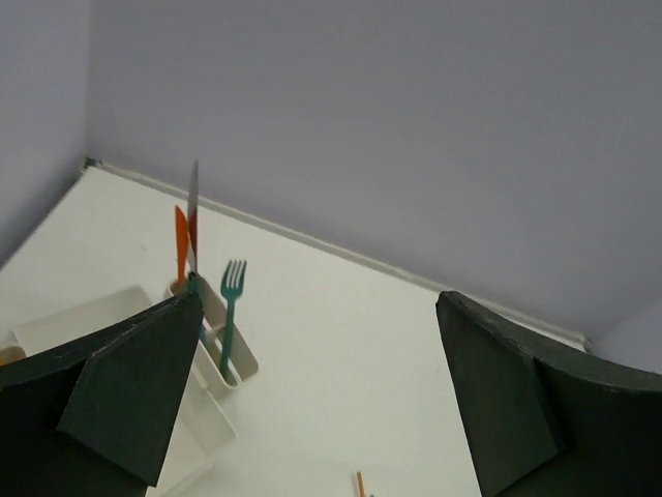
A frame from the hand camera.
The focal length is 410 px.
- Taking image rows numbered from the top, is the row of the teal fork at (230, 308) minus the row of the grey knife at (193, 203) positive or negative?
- positive
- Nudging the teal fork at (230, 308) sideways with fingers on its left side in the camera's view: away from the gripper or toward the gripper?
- toward the gripper
